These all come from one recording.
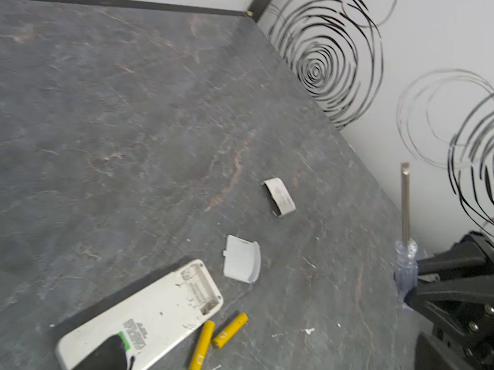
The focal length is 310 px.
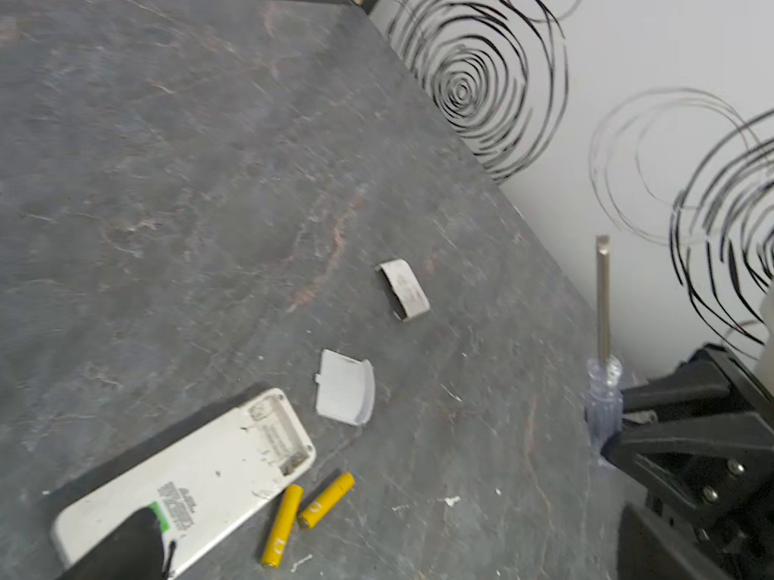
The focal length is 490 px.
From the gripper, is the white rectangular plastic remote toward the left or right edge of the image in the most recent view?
left
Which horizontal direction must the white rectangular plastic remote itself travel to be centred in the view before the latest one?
right
